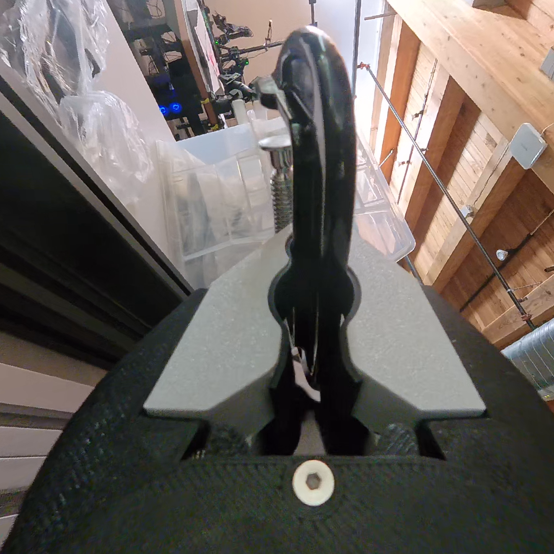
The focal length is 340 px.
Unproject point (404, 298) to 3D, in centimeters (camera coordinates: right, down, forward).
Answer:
(3.5, 0.5, 8.8)

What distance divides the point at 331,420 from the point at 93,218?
16.9 centimetres

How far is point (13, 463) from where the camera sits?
0.495 ft

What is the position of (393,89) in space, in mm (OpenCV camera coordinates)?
(1737, -2781, 4625)

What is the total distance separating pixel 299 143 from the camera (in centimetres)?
8.9

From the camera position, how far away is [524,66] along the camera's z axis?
227.1 cm

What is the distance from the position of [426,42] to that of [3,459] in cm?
391.4

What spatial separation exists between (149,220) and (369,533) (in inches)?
18.53

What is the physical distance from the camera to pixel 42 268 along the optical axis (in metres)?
0.19

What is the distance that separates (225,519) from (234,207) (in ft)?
1.70

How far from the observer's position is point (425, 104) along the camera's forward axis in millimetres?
4396

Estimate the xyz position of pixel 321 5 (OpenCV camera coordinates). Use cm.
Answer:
(55.4, -329.5, 381.3)

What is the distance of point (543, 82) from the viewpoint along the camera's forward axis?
85.60 inches

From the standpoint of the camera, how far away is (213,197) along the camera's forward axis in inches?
21.91

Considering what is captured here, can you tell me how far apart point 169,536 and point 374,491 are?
2.9 centimetres

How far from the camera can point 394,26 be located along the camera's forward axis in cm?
399.1

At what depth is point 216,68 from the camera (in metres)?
1.78
